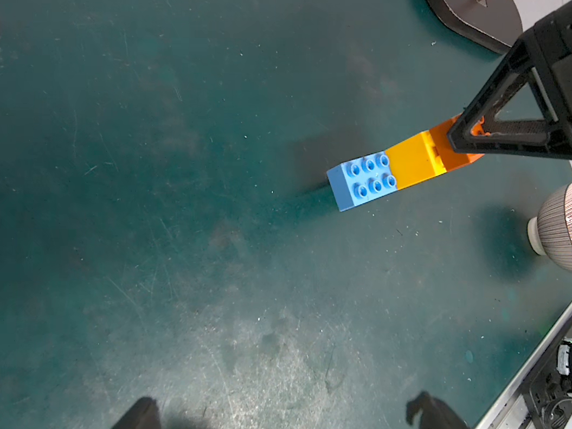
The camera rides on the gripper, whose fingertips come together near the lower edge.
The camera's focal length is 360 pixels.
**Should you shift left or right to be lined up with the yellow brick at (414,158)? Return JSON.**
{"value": "right"}

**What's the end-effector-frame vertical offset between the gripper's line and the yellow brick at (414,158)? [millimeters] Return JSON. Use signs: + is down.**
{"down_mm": -4}

